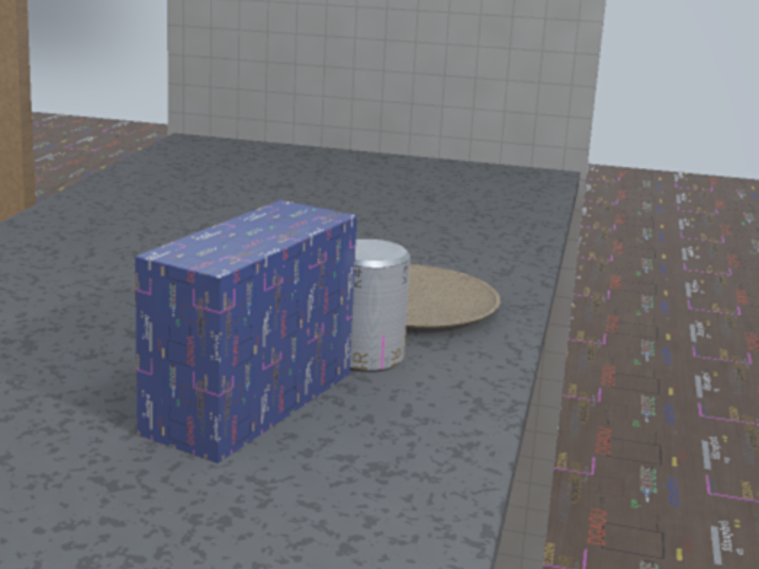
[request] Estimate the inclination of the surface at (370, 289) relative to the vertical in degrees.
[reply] 0
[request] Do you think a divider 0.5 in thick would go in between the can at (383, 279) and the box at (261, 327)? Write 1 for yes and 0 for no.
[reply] 0
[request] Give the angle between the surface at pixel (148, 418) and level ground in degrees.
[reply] 90
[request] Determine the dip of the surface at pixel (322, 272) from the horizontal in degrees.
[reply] 90
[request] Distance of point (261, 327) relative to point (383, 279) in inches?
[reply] 6.7
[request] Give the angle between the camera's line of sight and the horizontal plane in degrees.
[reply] 20
